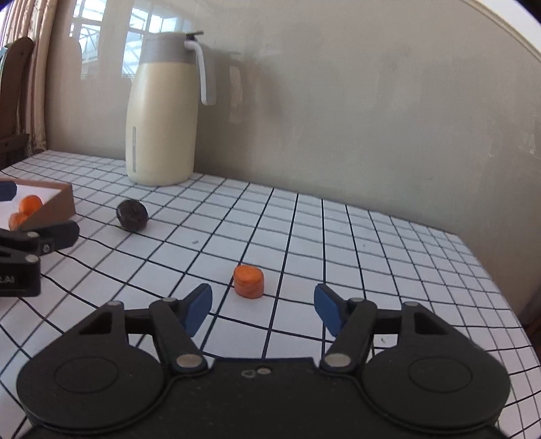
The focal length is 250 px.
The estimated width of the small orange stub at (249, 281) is 0.03 m.
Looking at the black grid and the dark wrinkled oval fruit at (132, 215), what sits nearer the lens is the dark wrinkled oval fruit.
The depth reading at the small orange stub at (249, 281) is 0.22 m.
